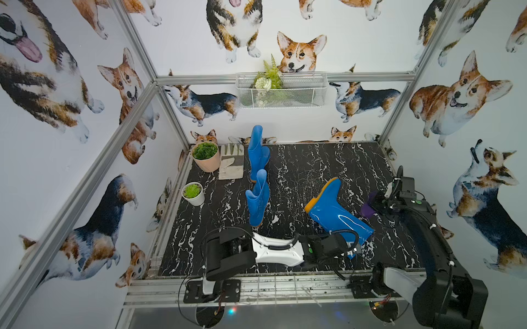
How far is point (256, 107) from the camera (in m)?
0.93
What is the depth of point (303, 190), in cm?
103.5
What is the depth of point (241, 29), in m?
0.81
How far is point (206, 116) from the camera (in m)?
1.12
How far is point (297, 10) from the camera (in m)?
0.76
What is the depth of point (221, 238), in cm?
48.3
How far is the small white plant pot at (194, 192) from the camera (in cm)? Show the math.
Edges: (187, 200), (202, 185)
True span ≈ 9.1 cm
Span in the image = √((202 − 187)² + (200 − 185)²) = 21 px
Focal length ≈ 210 px
Depth = focal length × true span / span in the image = 210 × 9.1 / 21 = 91.0 cm
